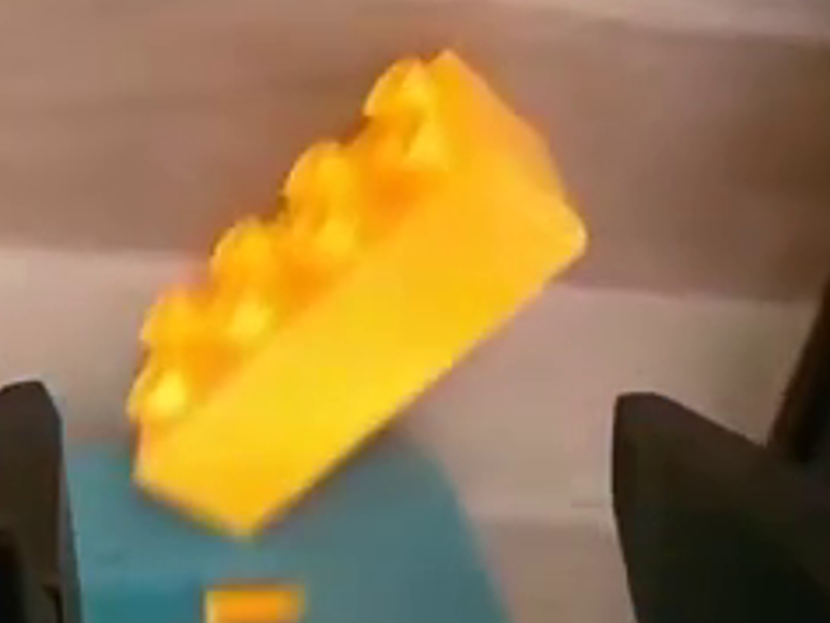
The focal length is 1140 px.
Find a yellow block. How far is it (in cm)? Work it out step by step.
Position in the image: (351, 295)
Edges: (145, 488), (523, 124)
Apparent span = √((523 - 145)² + (488 - 124)²) = 525 px
Actual span ≈ 7.0 cm
Distance = focal length · actual span / apparent span = 1140 · 7.0 / 525 = 15.2 cm
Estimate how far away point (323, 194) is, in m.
0.147
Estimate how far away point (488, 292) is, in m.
0.141
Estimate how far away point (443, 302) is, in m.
0.142
